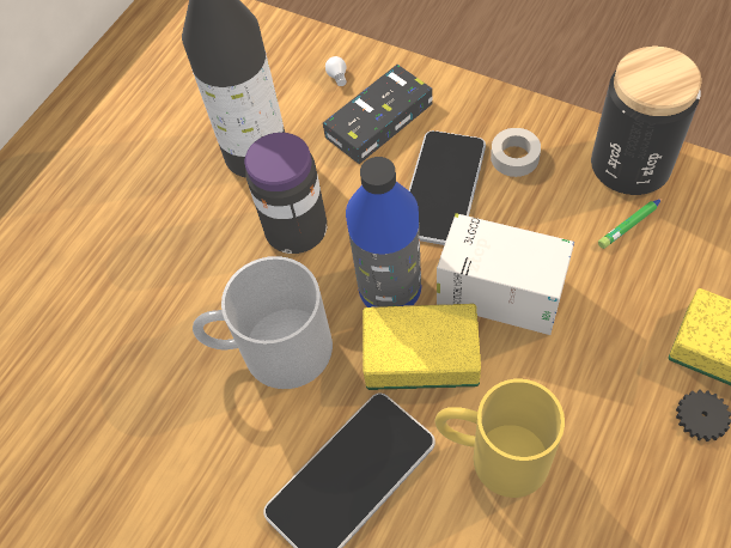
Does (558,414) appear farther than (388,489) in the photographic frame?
No

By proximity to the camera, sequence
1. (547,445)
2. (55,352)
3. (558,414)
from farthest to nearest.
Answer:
(55,352), (547,445), (558,414)

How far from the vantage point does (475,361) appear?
2.602 ft

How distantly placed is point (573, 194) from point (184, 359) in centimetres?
44.9

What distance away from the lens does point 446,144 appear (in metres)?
0.964

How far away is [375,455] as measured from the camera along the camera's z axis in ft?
2.585

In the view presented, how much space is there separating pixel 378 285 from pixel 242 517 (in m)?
0.249

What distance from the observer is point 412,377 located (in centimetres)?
80.2

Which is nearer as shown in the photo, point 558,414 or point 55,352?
point 558,414

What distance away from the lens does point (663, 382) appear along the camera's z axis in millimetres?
811

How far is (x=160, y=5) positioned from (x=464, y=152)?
0.471m

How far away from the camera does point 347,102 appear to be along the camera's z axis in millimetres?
1017

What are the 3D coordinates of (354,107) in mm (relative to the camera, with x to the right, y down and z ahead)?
(-12, -191, 975)

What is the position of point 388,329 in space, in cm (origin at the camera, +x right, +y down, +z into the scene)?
(2.2, 5.3, 81.7)

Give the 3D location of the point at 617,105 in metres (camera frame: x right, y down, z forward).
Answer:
(0.245, -0.163, 0.826)

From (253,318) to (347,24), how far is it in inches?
55.83

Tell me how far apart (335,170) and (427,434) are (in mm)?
332

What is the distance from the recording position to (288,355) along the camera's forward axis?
0.775 meters

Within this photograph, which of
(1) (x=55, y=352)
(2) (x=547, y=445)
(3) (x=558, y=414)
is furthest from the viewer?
(1) (x=55, y=352)

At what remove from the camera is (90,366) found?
2.841 feet

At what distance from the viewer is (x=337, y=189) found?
95.4 cm

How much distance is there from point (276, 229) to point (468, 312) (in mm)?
213
